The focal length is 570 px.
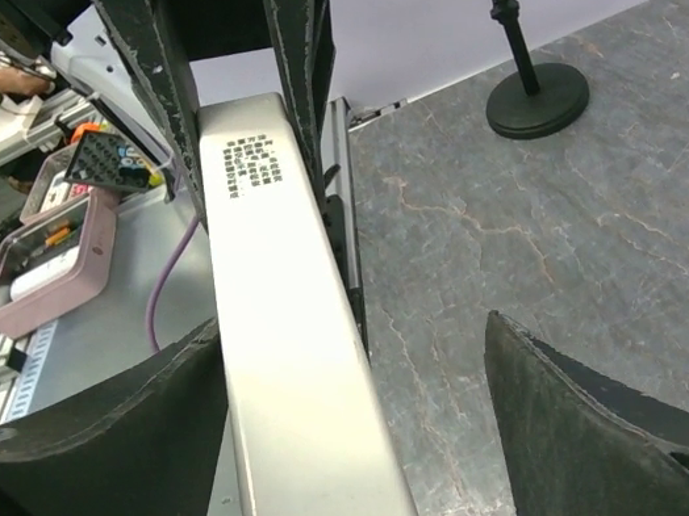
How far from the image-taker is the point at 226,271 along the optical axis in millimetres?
134

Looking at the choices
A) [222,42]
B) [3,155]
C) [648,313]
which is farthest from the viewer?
[3,155]

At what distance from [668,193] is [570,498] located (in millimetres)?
500

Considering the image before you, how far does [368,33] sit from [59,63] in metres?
0.427

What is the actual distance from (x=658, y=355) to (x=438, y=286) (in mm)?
205

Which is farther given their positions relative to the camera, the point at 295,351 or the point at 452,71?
the point at 452,71

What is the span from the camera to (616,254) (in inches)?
19.37

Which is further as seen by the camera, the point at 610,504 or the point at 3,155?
the point at 3,155

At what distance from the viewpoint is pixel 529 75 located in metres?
0.618

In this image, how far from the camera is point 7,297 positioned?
83.9 centimetres

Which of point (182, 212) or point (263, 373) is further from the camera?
point (182, 212)

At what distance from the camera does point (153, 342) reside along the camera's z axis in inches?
27.25

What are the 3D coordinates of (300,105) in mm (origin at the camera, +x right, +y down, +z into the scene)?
(-13, -47, 175)

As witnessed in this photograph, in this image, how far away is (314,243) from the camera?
5.33 inches

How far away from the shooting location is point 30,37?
1.499 feet

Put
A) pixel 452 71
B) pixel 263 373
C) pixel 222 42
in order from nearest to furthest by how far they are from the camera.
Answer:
pixel 263 373 < pixel 222 42 < pixel 452 71

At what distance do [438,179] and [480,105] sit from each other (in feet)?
0.404

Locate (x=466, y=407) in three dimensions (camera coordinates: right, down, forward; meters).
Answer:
(0.102, 0.126, 0.472)

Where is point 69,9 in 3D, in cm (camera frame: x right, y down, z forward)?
(-22.3, -20.2, 46.6)

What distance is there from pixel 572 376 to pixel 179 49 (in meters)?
0.162

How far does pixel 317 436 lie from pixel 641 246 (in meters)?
0.467

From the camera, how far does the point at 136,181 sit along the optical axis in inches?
36.81

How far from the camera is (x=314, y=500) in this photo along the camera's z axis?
95 millimetres
